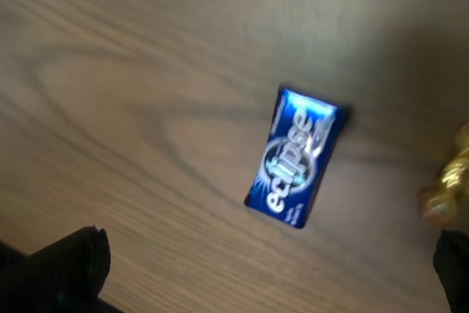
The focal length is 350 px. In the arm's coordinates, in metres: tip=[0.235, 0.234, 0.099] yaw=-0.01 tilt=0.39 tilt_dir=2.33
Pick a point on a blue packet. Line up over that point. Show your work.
Blue packet: pixel (296, 158)
Where the gripper would land: (325, 147)
Offset right in the image ~ -0.015 m
Offset up in the image ~ -0.007 m
Image right, in the arm's axes = (cos(yaw), sin(yaw)) = (cos(-0.01), sin(-0.01)) = (1.000, -0.010)
Image up, in the arm's axes = (-sin(yaw), cos(yaw)) = (0.010, 1.000)
Move = offset right * image right + offset up * image up = -0.015 * (1.000, -0.010) + (-0.007) * (0.010, 1.000) = (-0.015, -0.007) m
Target = tip + move = (0.235, 0.234) + (-0.015, -0.007) = (0.220, 0.227) m
Length of the move = sqrt((-0.015)**2 + (-0.007)**2) = 0.017 m
Lined up before the move (within 0.02 m)? 0.017 < 0.02, so yes
